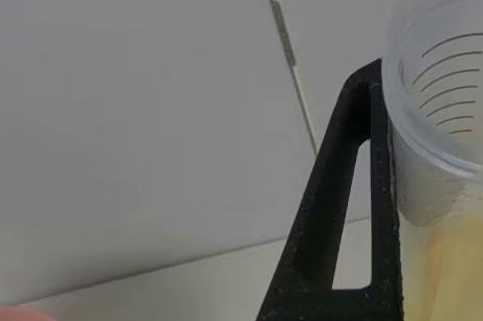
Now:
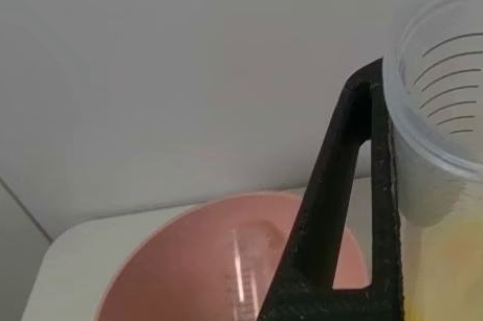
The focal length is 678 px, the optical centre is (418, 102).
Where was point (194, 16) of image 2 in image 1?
out of view
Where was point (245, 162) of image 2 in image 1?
[7, 272]
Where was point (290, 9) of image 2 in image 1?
[15, 121]
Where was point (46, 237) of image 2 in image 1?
out of view
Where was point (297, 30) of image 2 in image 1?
[28, 140]
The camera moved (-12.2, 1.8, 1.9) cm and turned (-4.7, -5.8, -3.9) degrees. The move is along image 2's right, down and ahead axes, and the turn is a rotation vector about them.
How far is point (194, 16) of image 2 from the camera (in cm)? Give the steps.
Match in image 1: out of view, so can't triangulate
Depth ≈ 40.0 cm
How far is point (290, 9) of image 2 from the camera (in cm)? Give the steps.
Match in image 1: (15, 121)
Lens distortion: small
With the camera's turn undone = (15, 121) rotated by (4.7, 5.8, 3.9) degrees = (103, 42)
Disparity in x = 103 − 290 = -187 px
Pixels from centre = 103 − 418 = -315 px
Depth = (focal length × move right − pixels from centre × move ahead) ÷ disparity = (678 × (-12.2) − (-315) × 1.9) ÷ (-187) = (-8271.6 − (-598.5)) ÷ (-187) = -7673.1 ÷ (-187) = 41.0 cm
